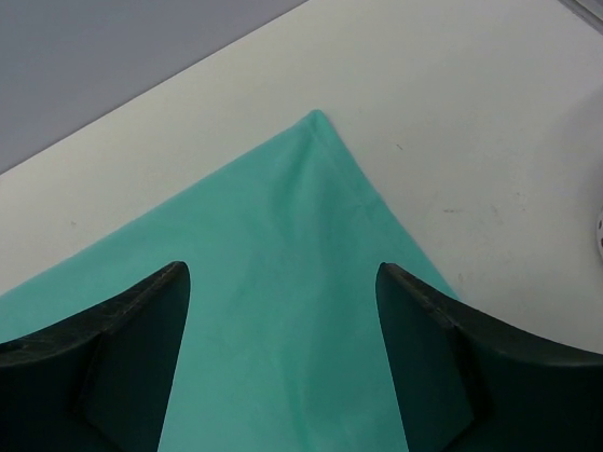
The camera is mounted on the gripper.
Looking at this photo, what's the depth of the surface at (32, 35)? 29 centimetres
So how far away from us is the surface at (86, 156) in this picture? 37 centimetres
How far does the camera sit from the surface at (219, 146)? 35 centimetres
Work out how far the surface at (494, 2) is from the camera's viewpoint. 36 centimetres
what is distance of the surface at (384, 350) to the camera 27 centimetres
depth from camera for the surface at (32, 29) 29 centimetres
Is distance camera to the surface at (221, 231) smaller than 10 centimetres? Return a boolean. False
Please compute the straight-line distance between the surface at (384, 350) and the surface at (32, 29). 33 centimetres
